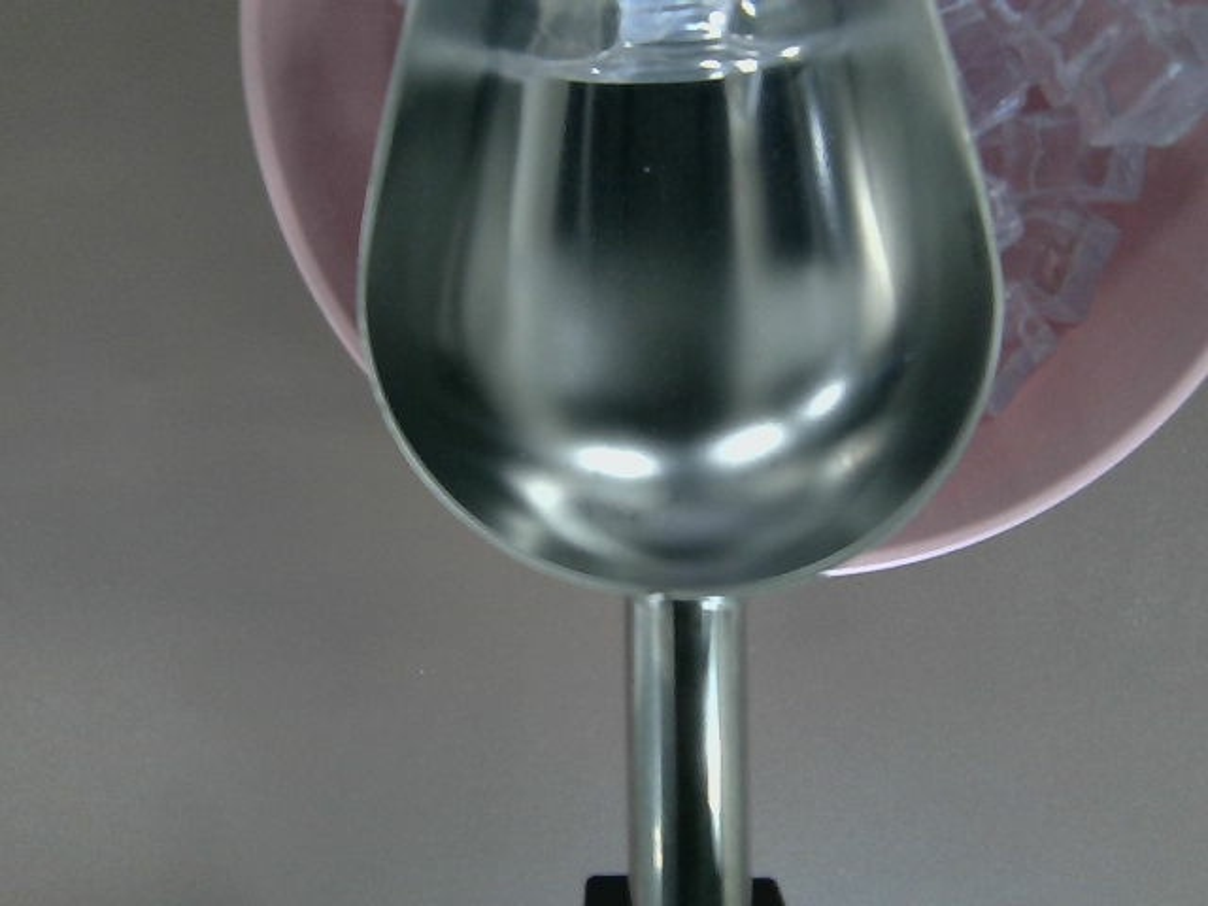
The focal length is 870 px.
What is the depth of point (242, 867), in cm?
26.3
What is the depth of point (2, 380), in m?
0.26
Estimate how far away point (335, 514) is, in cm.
25.9
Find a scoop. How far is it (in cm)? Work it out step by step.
Location: (680, 338)
Edges: (406, 453), (954, 453)
Size in pixels = 954 − 406 = 548 px
Actual size ≈ 8.2 cm
Distance = focal length × actual size ÷ size in pixels = 870 × 8.2 ÷ 548 = 13.0 cm
